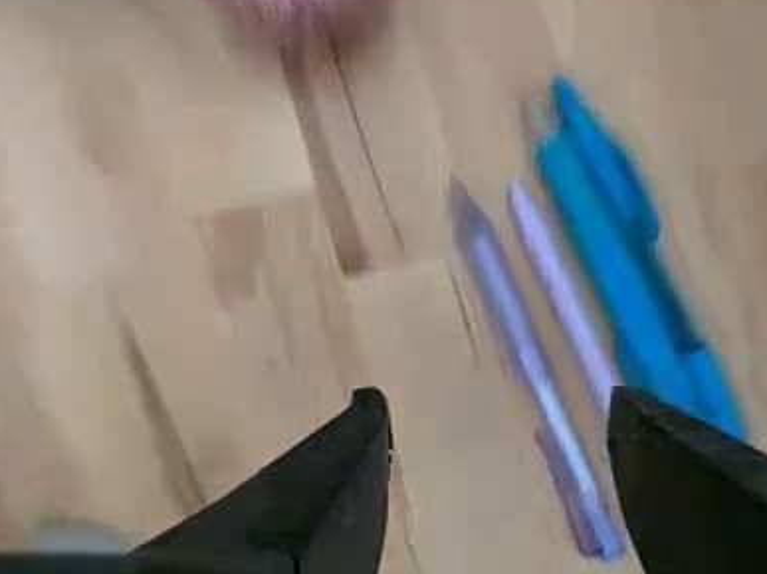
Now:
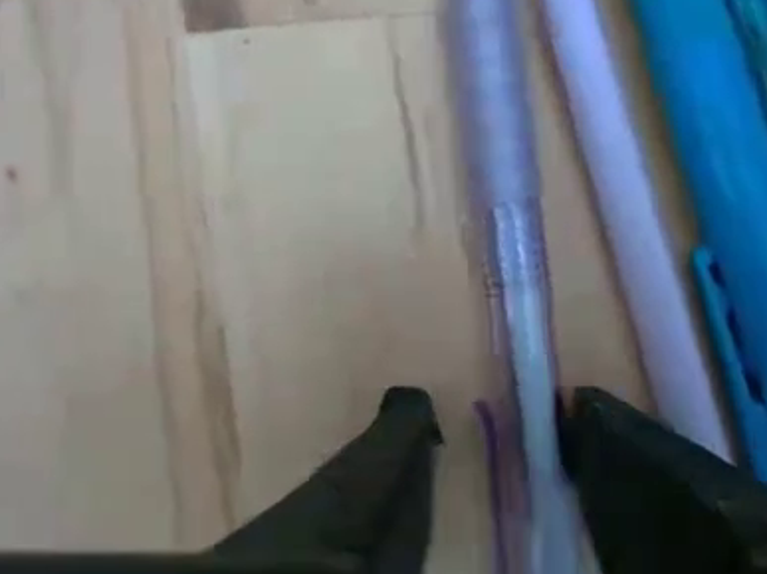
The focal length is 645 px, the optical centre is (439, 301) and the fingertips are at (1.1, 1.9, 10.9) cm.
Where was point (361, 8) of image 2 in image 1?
[431, 254]
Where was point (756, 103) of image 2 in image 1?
[640, 279]
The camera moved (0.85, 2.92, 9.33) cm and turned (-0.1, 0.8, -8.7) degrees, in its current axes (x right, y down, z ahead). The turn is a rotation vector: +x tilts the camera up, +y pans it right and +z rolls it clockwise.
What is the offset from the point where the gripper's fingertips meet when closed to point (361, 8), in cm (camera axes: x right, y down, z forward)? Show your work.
In image 1: (431, 254)
Lens distortion: small
Without the rotation = (431, 254) rotated by (0.1, -0.8, 8.7) degrees = (429, 252)
Shift in y = 252 - 8 = 244 px
Pixels from centre = 252 - 301 = -49 px
Depth = (focal length × move down - pixels from centre × move ahead) / shift = (645 × 2.92 - (-49) × 9.33) / 244 = (1883.4 - (-457.17)) / 244 = 2340.57 / 244 = 9.6 cm
Right of the camera = (x - centre x) × depth / focal length = (361 - 439) × 9.6 / 645 = -1.2 cm
Down from the camera = (y - centre y) × depth / focal length = (8 - 301) × 9.6 / 645 = -4.4 cm
From the fingertips = (right, down, depth) - fingertips = (-1.2, -4.4, 9.6) - (1.1, 1.9, 10.9) = (-2.3, -6.3, -1.3) cm
Is that point where the fingertips would close? no
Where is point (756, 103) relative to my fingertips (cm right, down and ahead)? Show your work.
In image 1: (640, 279)
Lens distortion: small
Without the rotation = (640, 279) rotated by (0.1, -0.8, 8.7) degrees = (631, 308)
Shift in y = 308 - 103 = 205 px
Pixels from centre = 308 - 301 = 7 px
Depth = (focal length × move down - pixels from centre × move ahead) / shift = (645 × 2.92 - 7 × 9.33) / 205 = (1883.4 - 65.31) / 205 = 1818.09 / 205 = 8.9 cm
Right of the camera = (x - centre x) × depth / focal length = (756 - 439) × 8.9 / 645 = 4.4 cm
Down from the camera = (y - centre y) × depth / focal length = (103 - 301) × 8.9 / 645 = -2.7 cm
From the fingertips = (right, down, depth) - fingertips = (4.4, -2.7, 8.9) - (1.1, 1.9, 10.9) = (3.3, -4.6, -2.0) cm
Is that point where the fingertips would close? no
